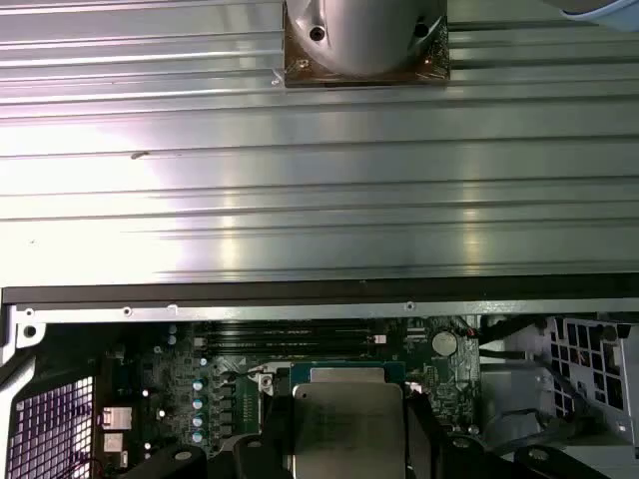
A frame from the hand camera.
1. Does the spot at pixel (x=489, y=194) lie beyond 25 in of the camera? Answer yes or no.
no
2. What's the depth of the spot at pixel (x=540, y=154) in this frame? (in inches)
The depth is 14.8 in.
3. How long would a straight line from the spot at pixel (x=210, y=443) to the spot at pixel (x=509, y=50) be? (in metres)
Roughly 0.455 m.
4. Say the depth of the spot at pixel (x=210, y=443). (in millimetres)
Close to 326 mm.
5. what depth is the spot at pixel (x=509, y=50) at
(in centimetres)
Somewhere near 38.4 cm.
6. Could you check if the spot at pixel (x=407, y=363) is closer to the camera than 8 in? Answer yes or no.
no
